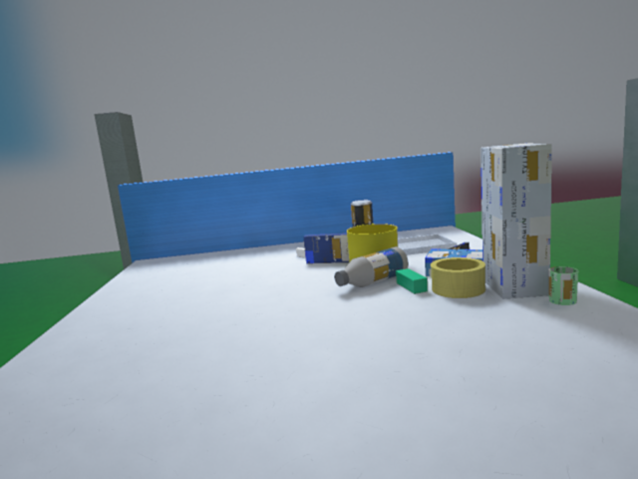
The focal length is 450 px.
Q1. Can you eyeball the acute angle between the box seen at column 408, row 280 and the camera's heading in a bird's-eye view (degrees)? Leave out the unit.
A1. 15

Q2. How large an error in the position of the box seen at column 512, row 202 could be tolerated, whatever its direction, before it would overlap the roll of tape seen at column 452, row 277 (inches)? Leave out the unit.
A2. 0.4

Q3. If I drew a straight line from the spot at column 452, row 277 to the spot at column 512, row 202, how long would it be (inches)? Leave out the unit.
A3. 6.3

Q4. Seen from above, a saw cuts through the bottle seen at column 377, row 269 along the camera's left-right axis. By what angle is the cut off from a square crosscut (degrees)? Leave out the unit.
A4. 55

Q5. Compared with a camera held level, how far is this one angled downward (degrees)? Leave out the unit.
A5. 12

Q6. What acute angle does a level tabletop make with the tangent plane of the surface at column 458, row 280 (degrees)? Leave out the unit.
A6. 90

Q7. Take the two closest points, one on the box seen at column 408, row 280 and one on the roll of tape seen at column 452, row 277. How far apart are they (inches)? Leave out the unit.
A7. 0.3

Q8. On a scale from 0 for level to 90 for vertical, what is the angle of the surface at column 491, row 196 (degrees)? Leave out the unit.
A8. 90

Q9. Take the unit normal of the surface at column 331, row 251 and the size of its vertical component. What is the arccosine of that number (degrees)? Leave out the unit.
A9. 90

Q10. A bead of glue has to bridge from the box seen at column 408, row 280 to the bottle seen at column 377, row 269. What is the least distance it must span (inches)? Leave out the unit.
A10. 0.6

